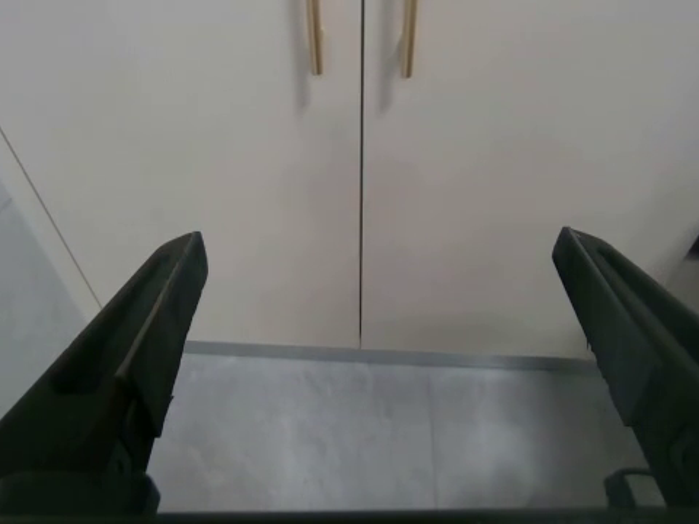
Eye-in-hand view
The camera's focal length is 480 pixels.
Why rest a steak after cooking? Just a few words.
So it keeps its juices

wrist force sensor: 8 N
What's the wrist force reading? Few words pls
8 N

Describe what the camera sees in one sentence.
A gripper with two dark fingers is in front of a pair of closed, pale cabinet doors above a grey tiled floor.

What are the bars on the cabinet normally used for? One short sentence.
They are handles for pulling the doors open.

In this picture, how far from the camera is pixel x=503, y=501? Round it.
67 cm.

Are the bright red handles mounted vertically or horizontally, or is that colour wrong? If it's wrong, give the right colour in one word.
Gold

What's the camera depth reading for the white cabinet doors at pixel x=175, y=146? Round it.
Somewhere near 50 cm.

